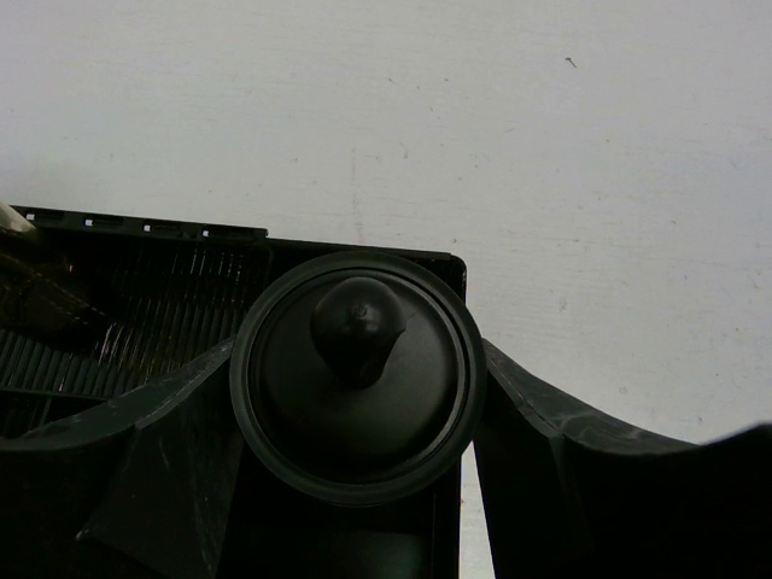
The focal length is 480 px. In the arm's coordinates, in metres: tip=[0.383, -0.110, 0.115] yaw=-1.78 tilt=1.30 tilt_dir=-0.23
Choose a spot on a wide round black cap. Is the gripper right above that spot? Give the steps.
Wide round black cap: at (358, 404)
Going straight down, the gripper lands at: (352, 404)
Offset right in the picture ≈ -0.002 m
Offset up in the picture ≈ -0.026 m
Picture right, in the arm's axes = (cos(yaw), sin(yaw)) = (cos(-1.78), sin(-1.78)) = (-0.208, -0.978)
Picture up, in the arm's axes = (-sin(yaw), cos(yaw)) = (0.978, -0.208)
Move = offset right × picture right + offset up × picture up = -0.002 × (-0.208, -0.978) + (-0.026) × (0.978, -0.208) = (-0.025, 0.007) m
Goal = tip + move = (0.383, -0.110) + (-0.025, 0.007) = (0.358, -0.103) m
Length of the move = √((-0.025)² + 0.007²) = 0.026 m
Lined up (within 0.02 m)? 0.026 ≥ 0.02, so no
